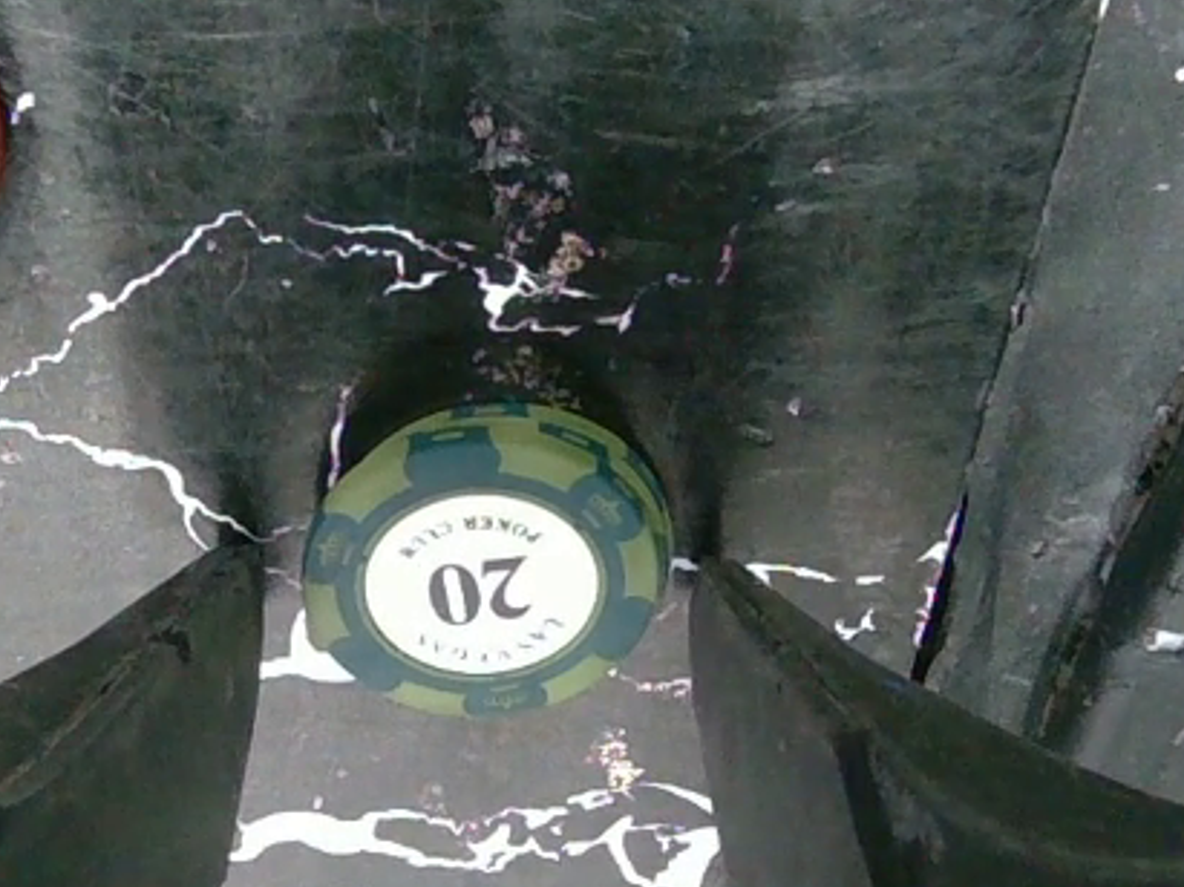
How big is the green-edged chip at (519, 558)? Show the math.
Actual span ≈ 3.9 cm
Endpoints: (306, 558), (669, 558)
Span in the image = 669 - 306 = 363 px
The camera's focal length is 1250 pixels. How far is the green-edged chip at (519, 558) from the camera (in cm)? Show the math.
Distance from the camera = focal length * actual span / span in the image = 1250 * 3.9 / 363 = 13.4 cm
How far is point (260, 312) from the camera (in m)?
0.13
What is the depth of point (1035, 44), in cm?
11.7
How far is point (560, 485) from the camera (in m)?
0.13
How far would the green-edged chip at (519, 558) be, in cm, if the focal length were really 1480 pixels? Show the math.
Distance from the camera = focal length * actual span / span in the image = 1480 * 3.9 / 363 = 15.9 cm
